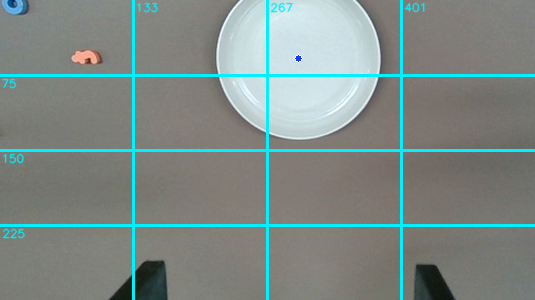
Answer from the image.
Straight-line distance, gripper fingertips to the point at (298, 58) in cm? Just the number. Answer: 39.2
